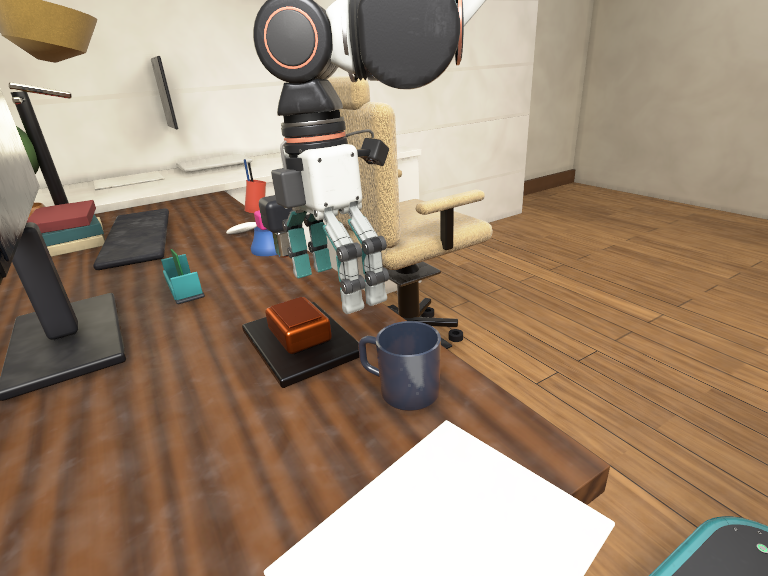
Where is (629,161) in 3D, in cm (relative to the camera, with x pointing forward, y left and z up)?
(405.8, -221.4, 114.1)

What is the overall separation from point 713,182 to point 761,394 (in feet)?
8.28

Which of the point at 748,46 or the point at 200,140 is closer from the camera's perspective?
the point at 200,140

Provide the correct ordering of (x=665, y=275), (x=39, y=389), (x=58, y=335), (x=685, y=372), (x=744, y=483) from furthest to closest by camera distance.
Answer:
(x=665, y=275) > (x=685, y=372) > (x=744, y=483) > (x=58, y=335) > (x=39, y=389)

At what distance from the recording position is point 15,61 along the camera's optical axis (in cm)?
184.1

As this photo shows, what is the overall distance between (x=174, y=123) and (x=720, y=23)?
3744 millimetres

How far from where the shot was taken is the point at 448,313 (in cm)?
236.1

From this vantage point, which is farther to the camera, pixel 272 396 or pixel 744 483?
pixel 744 483

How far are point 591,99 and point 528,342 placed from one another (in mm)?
3184

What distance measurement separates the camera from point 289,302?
31.54 inches

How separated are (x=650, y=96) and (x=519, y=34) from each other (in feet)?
4.69

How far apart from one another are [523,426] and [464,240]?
124.1 centimetres

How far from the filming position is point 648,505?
130.1 cm

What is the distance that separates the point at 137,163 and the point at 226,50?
70.9cm

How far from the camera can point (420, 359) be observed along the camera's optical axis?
58.7 cm

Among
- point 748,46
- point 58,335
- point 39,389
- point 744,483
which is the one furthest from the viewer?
point 748,46

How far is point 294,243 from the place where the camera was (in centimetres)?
54.3

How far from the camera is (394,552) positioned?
44.2 centimetres

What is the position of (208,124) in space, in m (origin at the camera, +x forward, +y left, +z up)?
(2.299, 0.897, 0.836)

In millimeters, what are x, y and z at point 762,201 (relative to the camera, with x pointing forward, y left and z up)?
(3308, -2783, 636)

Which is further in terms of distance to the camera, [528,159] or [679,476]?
[528,159]

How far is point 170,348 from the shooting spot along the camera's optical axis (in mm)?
813

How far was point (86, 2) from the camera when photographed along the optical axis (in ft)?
6.21
